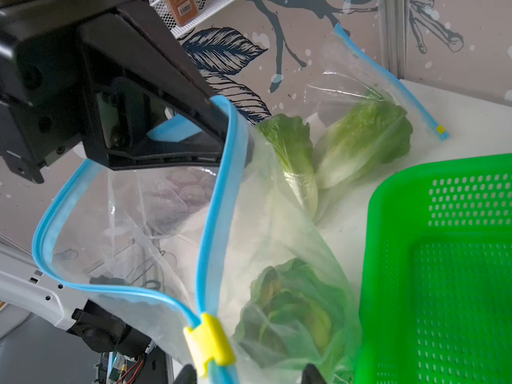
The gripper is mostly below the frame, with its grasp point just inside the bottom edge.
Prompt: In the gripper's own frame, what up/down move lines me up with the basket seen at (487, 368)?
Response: 15.3cm down

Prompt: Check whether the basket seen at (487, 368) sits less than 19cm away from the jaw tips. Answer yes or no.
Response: No

